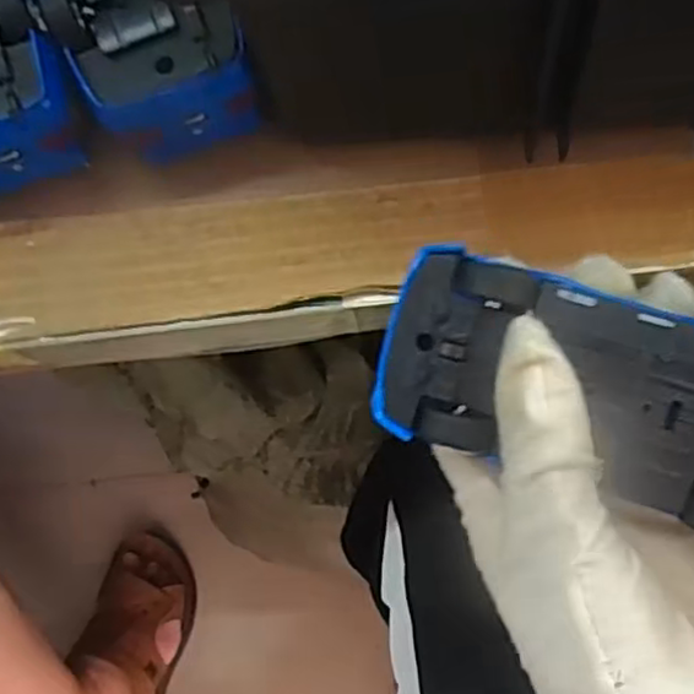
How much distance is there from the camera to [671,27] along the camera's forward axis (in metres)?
0.249

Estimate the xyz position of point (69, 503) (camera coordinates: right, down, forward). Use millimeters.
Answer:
(-320, 194, 974)

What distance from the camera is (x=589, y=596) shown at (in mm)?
181

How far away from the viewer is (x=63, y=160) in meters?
0.259

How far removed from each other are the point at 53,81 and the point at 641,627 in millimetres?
216

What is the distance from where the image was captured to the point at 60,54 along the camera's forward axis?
0.247 metres

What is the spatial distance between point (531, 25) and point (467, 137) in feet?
0.119

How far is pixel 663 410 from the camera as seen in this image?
19.9cm

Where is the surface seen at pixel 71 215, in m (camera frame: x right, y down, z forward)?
(-0.083, -0.037, 0.274)

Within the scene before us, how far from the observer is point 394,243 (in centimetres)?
25.5

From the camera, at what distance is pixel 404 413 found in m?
0.215

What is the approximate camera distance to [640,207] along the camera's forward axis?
0.249m

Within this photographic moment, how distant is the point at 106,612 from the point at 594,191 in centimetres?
77.1

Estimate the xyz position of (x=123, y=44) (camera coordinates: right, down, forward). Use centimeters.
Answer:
(-5.8, -7.9, 24.5)

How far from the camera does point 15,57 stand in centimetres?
24.7
